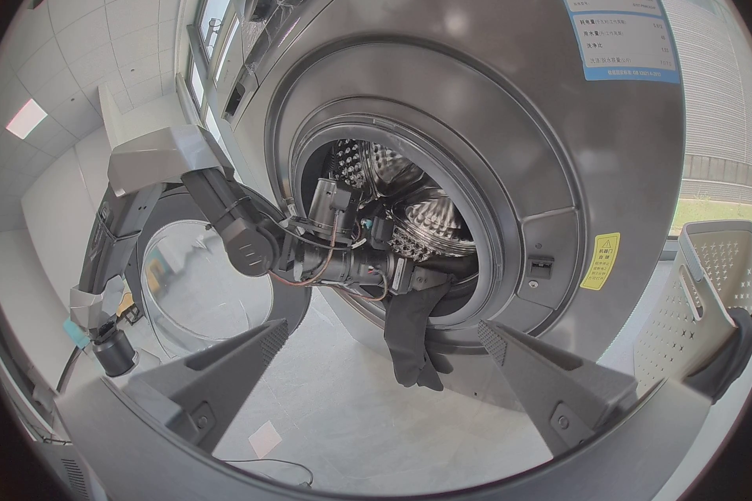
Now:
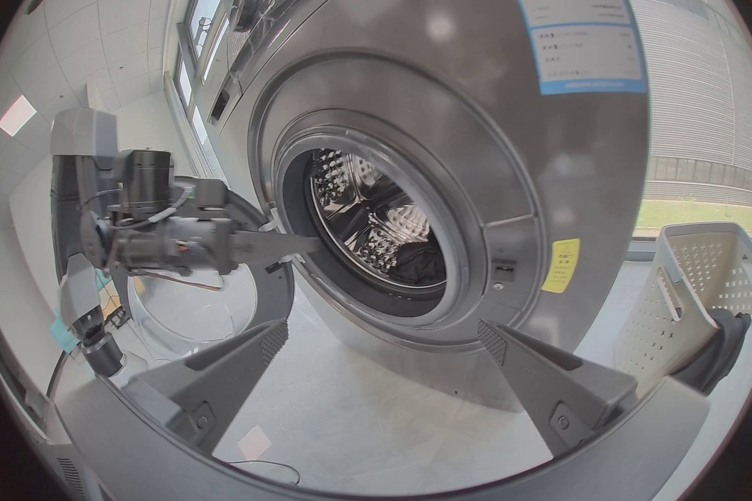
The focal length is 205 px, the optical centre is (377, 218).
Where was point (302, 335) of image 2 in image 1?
[317, 334]
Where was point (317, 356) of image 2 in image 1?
[332, 354]
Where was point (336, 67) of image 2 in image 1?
[361, 52]
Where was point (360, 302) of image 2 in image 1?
[380, 301]
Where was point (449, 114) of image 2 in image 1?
[487, 99]
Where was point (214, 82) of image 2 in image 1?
[226, 81]
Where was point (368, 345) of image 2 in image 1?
[386, 345]
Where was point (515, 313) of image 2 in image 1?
[548, 312]
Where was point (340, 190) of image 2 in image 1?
[357, 186]
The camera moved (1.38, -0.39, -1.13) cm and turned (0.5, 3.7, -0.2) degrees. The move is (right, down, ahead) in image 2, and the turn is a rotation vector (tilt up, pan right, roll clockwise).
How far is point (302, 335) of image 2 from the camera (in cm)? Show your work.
In image 1: (317, 334)
Lens distortion: too large to triangulate
Depth ~ 72.4 cm
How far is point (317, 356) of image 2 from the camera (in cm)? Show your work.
In image 1: (332, 354)
Lens distortion: too large to triangulate
Depth ~ 62.4 cm
